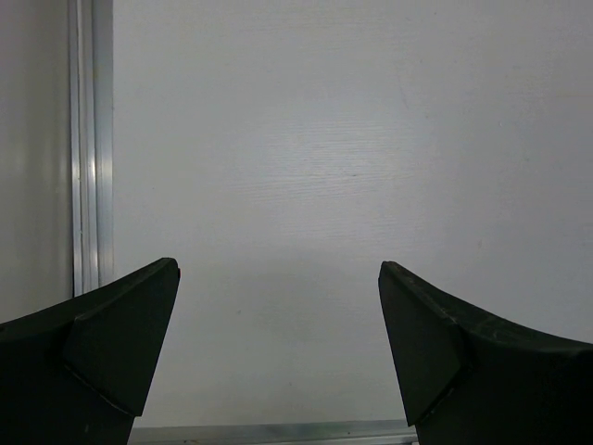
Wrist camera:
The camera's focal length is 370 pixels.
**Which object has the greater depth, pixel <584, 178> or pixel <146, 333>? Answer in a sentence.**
Out of pixel <584, 178> and pixel <146, 333>, the one further from the camera is pixel <584, 178>.

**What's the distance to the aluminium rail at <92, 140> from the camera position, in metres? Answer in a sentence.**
Measured from the camera, the aluminium rail at <92, 140> is 0.459 m away.

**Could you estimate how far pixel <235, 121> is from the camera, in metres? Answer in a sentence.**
The image puts pixel <235, 121> at a depth of 0.455 m.

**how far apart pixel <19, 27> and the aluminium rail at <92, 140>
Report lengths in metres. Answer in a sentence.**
Going straight from pixel <19, 27> to the aluminium rail at <92, 140> covers 0.158 m.

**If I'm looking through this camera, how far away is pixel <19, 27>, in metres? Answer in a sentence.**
Pixel <19, 27> has a depth from the camera of 0.443 m.

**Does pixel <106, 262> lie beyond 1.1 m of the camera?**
nope

